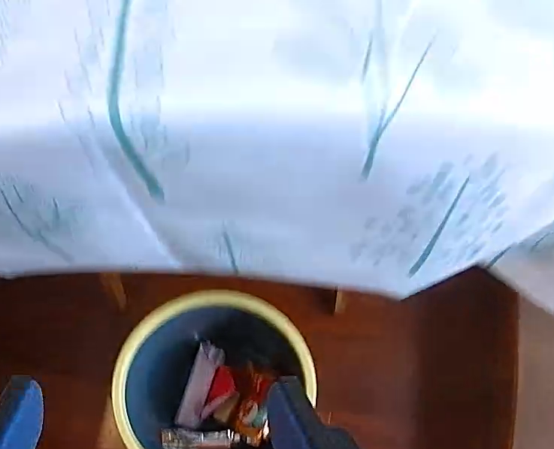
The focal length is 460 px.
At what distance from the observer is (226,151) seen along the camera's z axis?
0.170m

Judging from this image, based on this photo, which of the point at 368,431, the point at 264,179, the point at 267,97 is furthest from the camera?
the point at 368,431

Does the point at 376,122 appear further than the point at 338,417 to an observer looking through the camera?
No

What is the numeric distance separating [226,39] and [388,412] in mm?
738

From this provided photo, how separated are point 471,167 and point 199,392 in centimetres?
62.6

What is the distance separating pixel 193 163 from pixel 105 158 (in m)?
0.034

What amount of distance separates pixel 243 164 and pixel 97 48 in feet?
0.255

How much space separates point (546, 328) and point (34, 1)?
0.744 meters

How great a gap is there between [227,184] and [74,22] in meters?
0.101

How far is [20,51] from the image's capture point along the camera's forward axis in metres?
0.174

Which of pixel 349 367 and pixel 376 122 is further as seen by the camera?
pixel 349 367

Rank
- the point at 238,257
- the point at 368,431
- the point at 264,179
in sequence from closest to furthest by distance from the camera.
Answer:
the point at 264,179
the point at 238,257
the point at 368,431

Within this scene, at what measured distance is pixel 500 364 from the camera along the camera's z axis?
2.510 ft

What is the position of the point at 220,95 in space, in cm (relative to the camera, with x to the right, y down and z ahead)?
(-1.9, -4.6, 16.0)

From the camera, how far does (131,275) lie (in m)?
0.841

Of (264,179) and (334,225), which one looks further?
(334,225)

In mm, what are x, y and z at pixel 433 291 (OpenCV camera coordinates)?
(300, 119, 837)

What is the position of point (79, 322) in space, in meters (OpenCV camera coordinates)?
(-0.370, 0.186, 0.804)

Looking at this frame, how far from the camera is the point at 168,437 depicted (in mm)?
599

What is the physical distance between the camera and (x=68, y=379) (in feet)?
2.496

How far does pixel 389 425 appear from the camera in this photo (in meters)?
0.745

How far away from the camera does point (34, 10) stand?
0.185 m

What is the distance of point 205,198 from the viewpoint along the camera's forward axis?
0.203m
